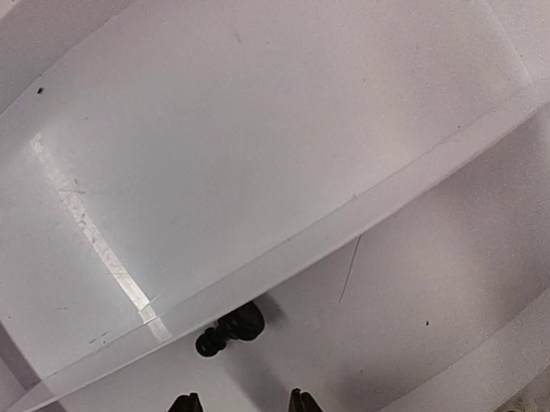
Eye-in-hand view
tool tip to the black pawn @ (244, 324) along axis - 0.019 m.
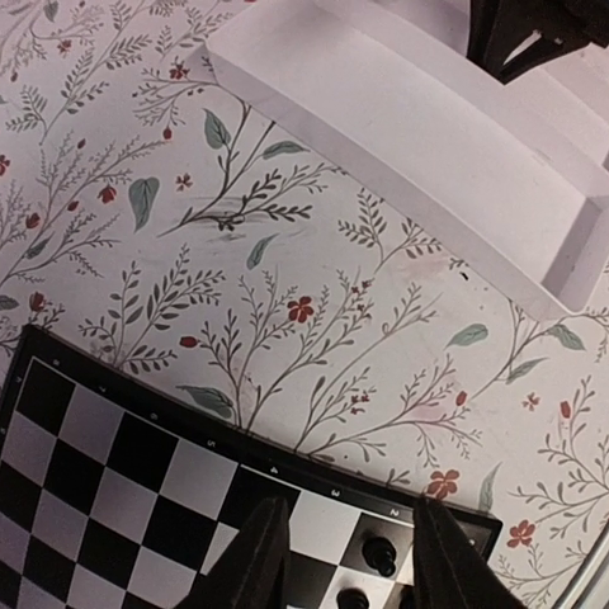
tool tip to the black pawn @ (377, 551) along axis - 0.054 m.
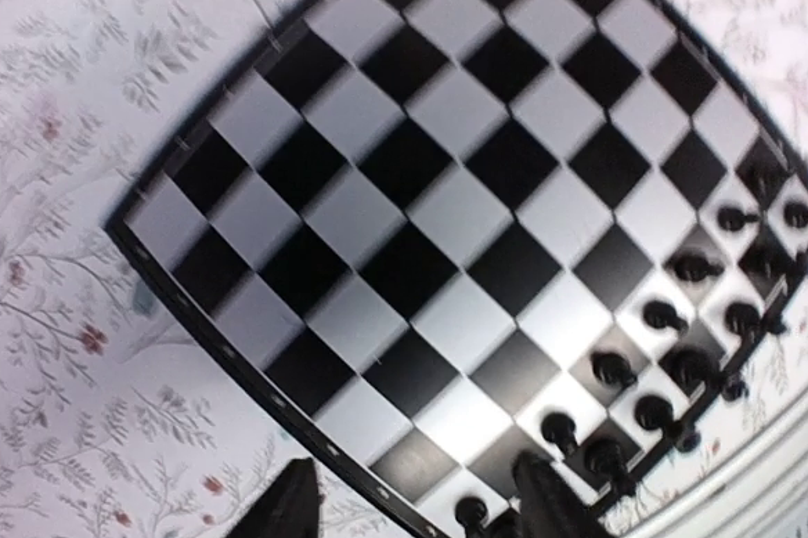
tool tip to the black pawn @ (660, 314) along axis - 0.098 m.
